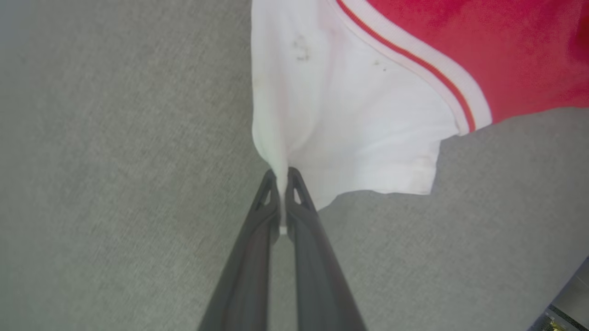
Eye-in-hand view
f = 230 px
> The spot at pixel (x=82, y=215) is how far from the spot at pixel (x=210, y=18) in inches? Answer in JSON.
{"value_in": 6.3}
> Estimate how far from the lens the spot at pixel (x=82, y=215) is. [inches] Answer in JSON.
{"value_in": 6.0}
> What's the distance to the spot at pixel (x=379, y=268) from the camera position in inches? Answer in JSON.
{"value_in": 5.9}
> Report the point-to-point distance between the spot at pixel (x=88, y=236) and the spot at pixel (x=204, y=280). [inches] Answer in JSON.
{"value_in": 3.5}
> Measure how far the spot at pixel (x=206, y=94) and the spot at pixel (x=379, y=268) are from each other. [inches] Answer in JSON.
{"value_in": 6.3}
